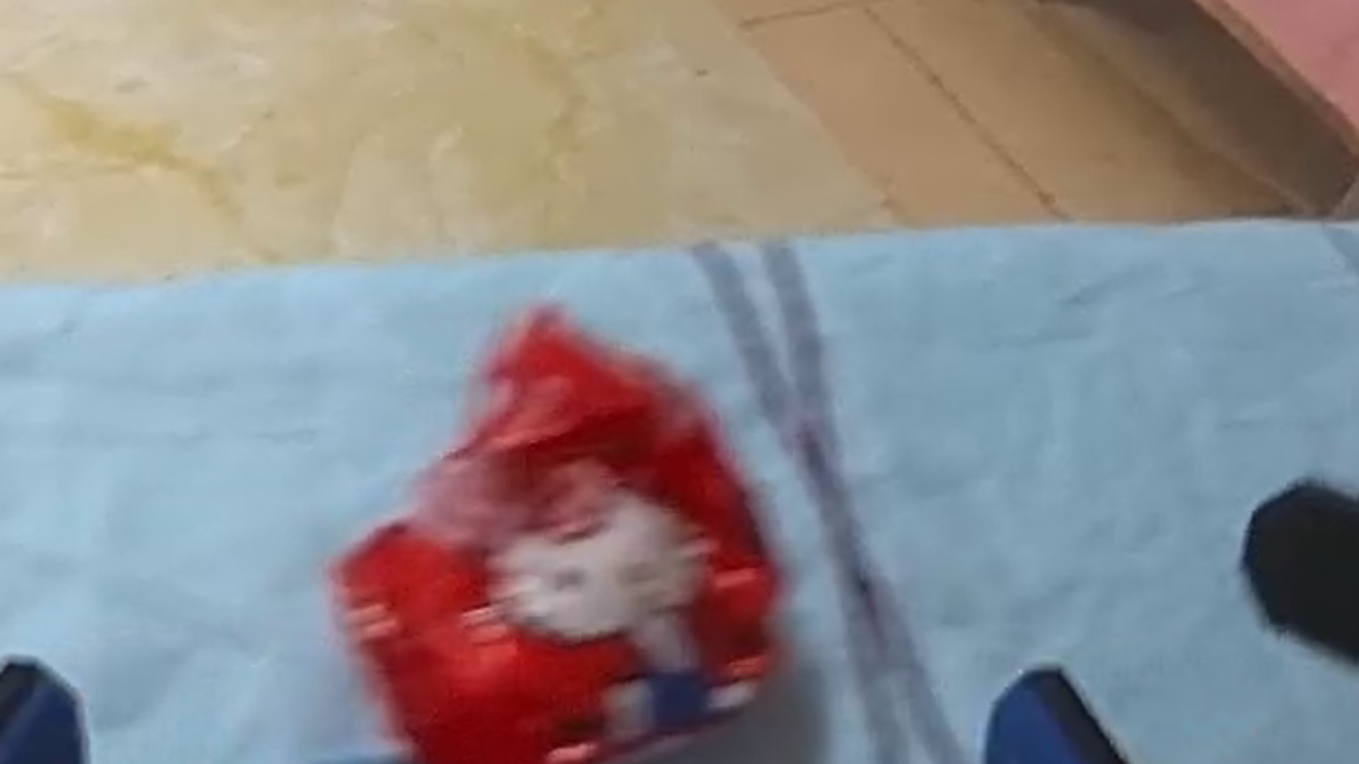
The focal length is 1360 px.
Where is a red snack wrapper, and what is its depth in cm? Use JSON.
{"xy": [578, 586], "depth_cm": 17.4}
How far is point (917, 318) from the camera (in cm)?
25.3
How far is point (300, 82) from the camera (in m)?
1.432
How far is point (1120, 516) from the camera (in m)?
0.230
